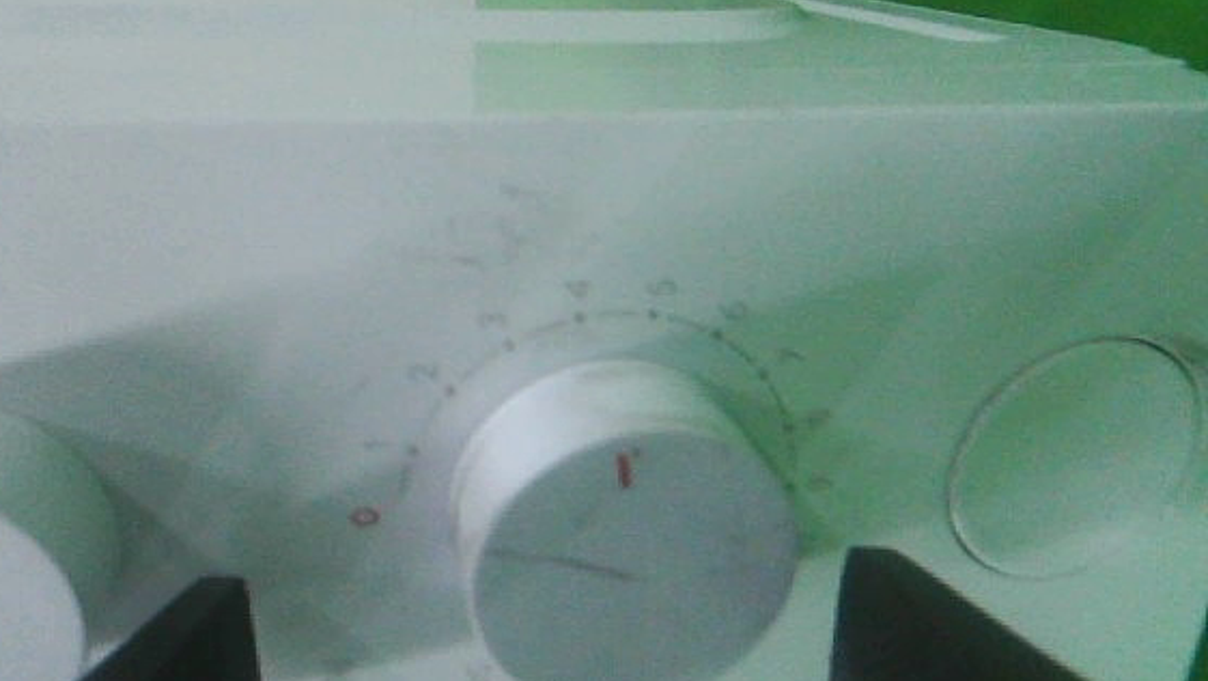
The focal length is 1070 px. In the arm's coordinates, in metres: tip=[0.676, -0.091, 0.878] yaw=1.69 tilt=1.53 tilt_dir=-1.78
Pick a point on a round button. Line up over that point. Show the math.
Round button: at (1077, 453)
Going straight down, the gripper lands at: (562, 641)
Gap right in the image ~ -0.006 m, after correcting for the viewing angle (in raw pixels, the point is right of the landing spot)
Gap up in the image ~ 0.021 m
Image right, in the arm's axes = (cos(yaw), sin(yaw)) = (cos(1.69), sin(1.69)) = (-0.119, 0.993)
Image up, in the arm's axes = (-sin(yaw), cos(yaw)) = (-0.993, -0.119)
Move = gap right * image right + gap up * image up = -0.006 * (-0.119, 0.993) + 0.021 * (-0.993, -0.119) = (-0.020, -0.008) m
New position = tip + move = (0.676, -0.091) + (-0.020, -0.008) = (0.656, -0.099) m
Distance to move = sqrt((-0.020)**2 + (-0.008)**2) = 0.022 m
Lined up already (within 0.02 m)? 0.022 >= 0.02, so no
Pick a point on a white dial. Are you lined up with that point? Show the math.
White dial: at (625, 533)
Going straight down, the gripper lands at: (562, 641)
Gap right in the image ~ 0.010 m
Gap up in the image ~ 0.015 m
Image right, in the arm's axes = (cos(yaw), sin(yaw)) = (cos(1.69), sin(1.69)) = (-0.119, 0.993)
Image up, in the arm's axes = (-sin(yaw), cos(yaw)) = (-0.993, -0.119)
Move = gap right * image right + gap up * image up = 0.010 * (-0.119, 0.993) + 0.015 * (-0.993, -0.119) = (-0.016, 0.008) m
New position = tip + move = (0.676, -0.091) + (-0.016, 0.008) = (0.660, -0.083) m
Distance to move = sqrt((-0.016)**2 + 0.008**2) = 0.018 m
Lined up (within 0.02 m)? 0.018 < 0.02, so yes
